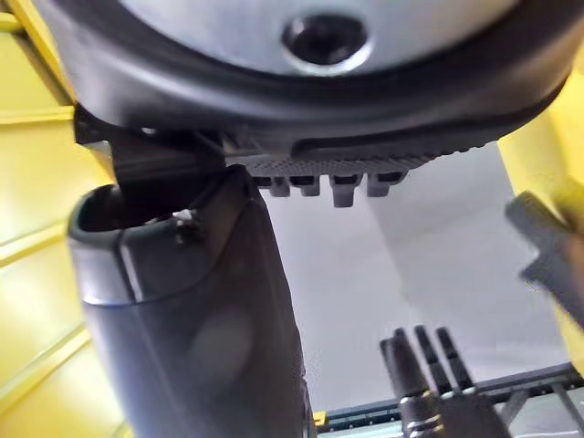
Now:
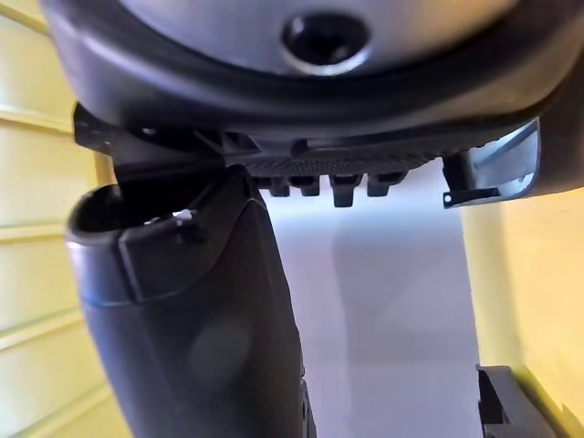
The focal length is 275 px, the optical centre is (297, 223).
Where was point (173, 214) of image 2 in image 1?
on the gripper
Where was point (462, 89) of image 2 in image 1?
on the gripper
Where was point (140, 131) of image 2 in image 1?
on the gripper
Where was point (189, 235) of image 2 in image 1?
on the gripper
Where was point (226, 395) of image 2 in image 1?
on the gripper
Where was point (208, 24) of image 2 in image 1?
moved
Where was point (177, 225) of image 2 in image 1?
on the gripper
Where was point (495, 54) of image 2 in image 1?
on the gripper
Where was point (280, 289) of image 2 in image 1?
on the gripper
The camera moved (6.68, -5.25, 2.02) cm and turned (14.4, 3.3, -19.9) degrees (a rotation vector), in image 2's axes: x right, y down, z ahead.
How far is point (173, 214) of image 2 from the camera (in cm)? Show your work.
Match in image 1: it moves with the camera, so can't triangulate
Estimated depth ~ 5.3 cm
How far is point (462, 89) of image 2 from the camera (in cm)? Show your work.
Match in image 1: it moves with the camera, so can't triangulate
Estimated depth ~ 5.4 cm
